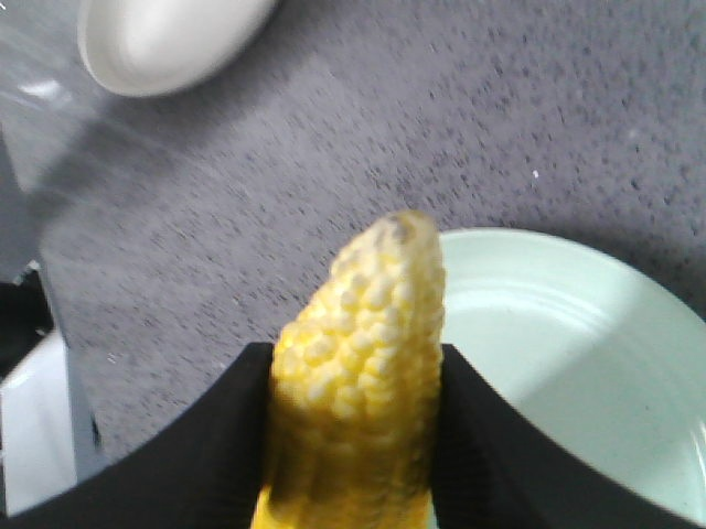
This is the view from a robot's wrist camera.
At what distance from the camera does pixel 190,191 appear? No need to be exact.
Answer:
13 inches
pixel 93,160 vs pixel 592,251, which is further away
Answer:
pixel 93,160
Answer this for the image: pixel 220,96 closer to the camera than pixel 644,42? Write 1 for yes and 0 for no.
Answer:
0
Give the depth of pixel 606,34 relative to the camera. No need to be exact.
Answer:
9 inches
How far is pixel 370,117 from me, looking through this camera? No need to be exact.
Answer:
11 inches
